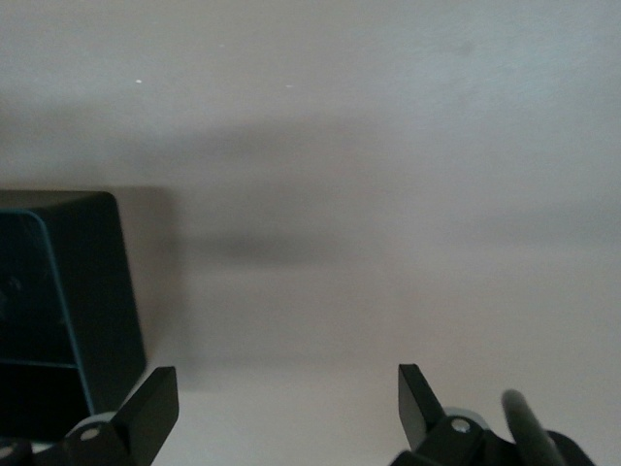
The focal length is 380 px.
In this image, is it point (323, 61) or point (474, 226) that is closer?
point (323, 61)

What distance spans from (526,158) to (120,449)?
34.3cm

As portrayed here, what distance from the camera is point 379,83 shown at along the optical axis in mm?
315

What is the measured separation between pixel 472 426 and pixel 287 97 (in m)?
0.292

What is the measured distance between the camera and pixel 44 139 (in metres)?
0.370

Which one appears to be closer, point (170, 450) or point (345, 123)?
point (345, 123)

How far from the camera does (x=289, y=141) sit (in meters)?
0.340

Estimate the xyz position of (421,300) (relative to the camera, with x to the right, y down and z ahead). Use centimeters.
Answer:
(10.8, 6.6, 37.4)

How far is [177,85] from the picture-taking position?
33.8 cm

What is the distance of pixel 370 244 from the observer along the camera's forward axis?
0.362m

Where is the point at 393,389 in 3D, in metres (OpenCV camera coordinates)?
(0.089, 0.171, 0.411)

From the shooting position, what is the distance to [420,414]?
115 millimetres

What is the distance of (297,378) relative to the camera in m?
0.425

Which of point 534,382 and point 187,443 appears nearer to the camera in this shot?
point 534,382

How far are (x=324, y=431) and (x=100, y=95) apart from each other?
0.433m

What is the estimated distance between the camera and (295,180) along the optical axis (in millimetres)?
351

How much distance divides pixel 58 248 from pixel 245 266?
0.536ft
